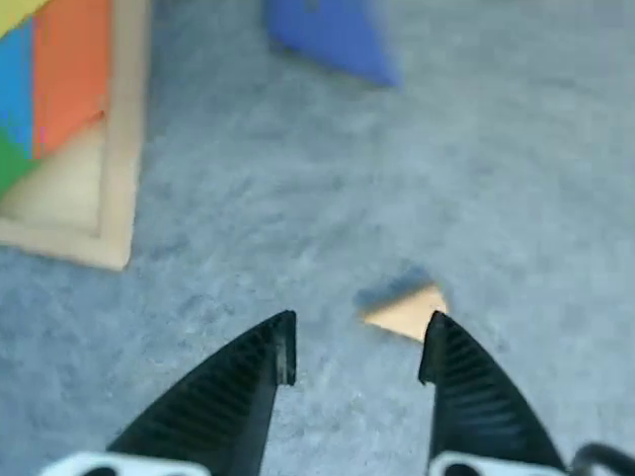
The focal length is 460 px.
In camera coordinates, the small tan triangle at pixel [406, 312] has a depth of 7.4 inches.
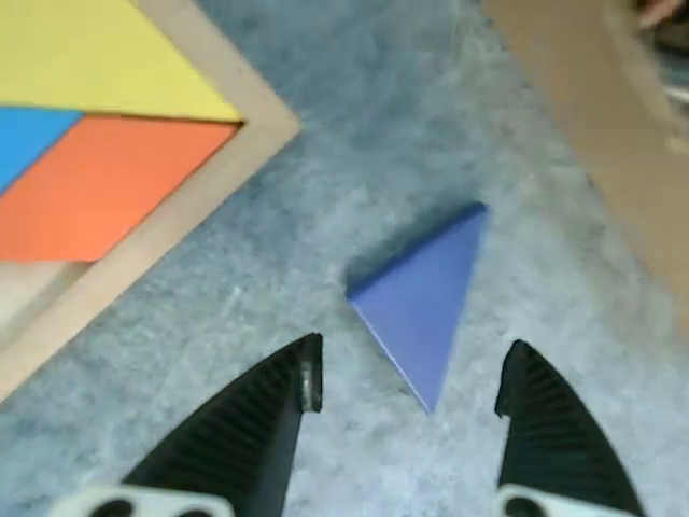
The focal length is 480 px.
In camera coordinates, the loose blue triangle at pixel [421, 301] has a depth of 5.5 inches.
